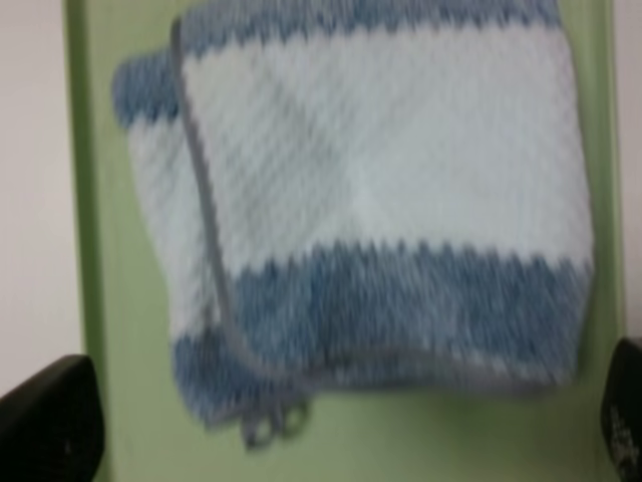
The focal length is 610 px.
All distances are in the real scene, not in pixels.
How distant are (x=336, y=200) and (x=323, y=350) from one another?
6.2 centimetres

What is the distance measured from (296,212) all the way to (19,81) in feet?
0.529

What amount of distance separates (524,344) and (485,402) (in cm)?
7.5

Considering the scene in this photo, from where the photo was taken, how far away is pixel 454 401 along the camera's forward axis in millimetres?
293

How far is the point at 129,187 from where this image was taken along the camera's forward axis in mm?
297

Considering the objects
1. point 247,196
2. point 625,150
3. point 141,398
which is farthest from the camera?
point 625,150

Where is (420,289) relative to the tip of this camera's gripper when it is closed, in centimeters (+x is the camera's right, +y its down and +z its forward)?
(3.4, -1.3, 11.5)

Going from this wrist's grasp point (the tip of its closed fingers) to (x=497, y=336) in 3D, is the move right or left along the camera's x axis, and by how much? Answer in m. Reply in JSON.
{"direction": "right", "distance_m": 0.060}

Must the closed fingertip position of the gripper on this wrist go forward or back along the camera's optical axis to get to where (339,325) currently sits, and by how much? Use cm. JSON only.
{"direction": "forward", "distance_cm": 12.3}

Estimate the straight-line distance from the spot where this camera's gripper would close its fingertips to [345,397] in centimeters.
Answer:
17.6

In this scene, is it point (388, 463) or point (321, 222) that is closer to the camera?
point (321, 222)

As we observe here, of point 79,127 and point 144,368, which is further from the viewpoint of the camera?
point 79,127

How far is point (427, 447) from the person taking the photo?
0.294m

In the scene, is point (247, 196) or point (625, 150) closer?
point (247, 196)

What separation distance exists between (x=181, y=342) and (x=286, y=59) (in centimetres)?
12.6

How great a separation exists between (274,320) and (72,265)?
0.118 meters

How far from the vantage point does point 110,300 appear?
0.300 metres

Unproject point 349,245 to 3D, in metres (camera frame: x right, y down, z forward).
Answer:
(0.010, 0.000, 0.247)

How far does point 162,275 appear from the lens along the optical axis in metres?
0.298

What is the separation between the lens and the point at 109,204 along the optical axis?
0.978 ft

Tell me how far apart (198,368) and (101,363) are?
6.8 cm

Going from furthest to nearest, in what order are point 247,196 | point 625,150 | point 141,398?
point 625,150, point 247,196, point 141,398

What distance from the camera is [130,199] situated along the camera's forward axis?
0.297m

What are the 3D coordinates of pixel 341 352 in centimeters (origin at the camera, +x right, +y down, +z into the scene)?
(0.6, 4.4, 24.9)

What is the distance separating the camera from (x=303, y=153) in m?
0.249

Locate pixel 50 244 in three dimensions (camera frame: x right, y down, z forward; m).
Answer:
(-0.135, 0.000, 0.302)

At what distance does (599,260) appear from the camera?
0.286m
